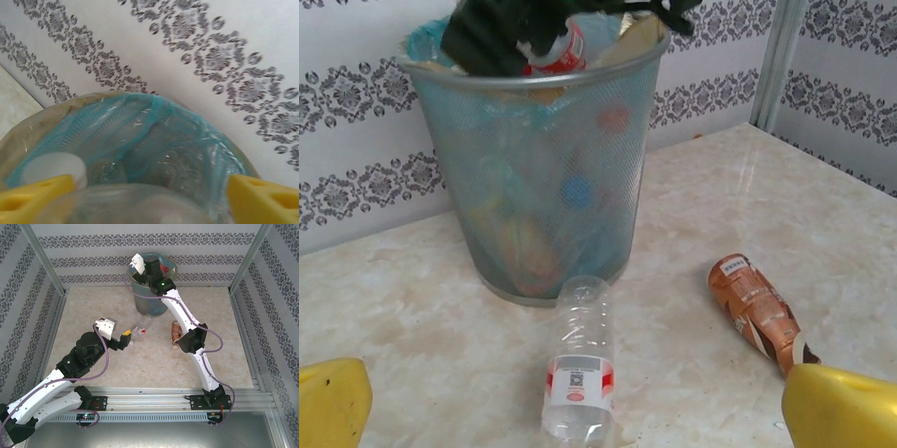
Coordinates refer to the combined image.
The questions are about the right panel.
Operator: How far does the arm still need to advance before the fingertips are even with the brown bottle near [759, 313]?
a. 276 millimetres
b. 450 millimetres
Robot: a. 276 millimetres
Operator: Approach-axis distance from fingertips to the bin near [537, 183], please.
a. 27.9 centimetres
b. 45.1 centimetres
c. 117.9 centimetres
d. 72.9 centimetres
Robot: a. 27.9 centimetres
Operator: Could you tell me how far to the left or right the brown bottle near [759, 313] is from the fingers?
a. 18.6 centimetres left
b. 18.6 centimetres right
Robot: b. 18.6 centimetres right
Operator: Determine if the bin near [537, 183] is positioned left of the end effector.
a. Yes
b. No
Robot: a. Yes
